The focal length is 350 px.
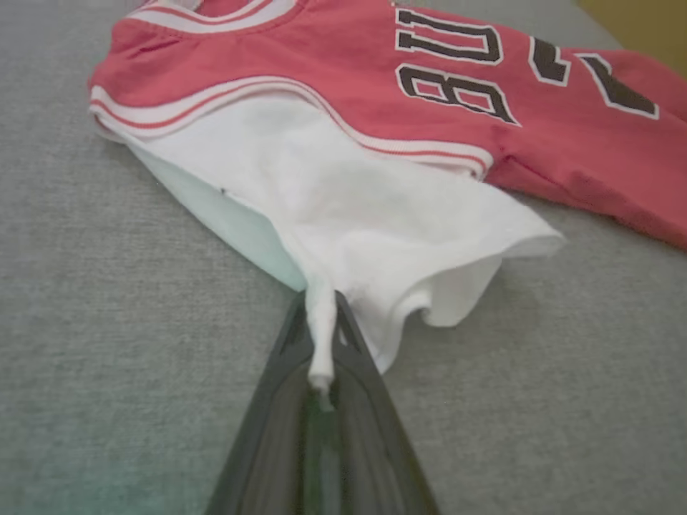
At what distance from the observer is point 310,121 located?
0.124 m

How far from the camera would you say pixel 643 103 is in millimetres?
207

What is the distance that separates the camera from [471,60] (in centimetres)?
20.2

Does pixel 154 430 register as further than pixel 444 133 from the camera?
No

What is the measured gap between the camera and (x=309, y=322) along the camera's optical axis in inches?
3.32

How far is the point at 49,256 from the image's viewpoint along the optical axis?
8.9 cm

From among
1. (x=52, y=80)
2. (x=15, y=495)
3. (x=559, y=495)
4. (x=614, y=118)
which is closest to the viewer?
(x=15, y=495)

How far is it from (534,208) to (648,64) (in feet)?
0.512

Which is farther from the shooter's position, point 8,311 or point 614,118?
point 614,118

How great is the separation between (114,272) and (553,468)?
0.431ft

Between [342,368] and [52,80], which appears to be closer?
[342,368]

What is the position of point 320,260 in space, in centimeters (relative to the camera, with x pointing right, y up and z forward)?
(-0.7, -0.1, 10.0)

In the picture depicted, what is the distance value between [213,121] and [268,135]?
2.1cm

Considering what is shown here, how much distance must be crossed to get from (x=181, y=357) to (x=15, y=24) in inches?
8.06

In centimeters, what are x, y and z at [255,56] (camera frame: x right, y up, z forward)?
(-4.3, 9.8, 17.0)

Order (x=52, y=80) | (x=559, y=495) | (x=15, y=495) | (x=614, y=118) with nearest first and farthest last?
(x=15, y=495), (x=559, y=495), (x=52, y=80), (x=614, y=118)

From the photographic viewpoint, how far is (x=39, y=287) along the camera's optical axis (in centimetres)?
8.4

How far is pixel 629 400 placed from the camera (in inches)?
4.45

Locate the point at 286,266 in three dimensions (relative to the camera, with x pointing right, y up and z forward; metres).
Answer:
(-0.017, -0.003, 0.102)

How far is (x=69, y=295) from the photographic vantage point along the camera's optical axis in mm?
85

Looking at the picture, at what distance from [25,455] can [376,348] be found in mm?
83

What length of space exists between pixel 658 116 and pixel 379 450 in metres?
0.249

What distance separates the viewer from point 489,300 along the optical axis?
121mm
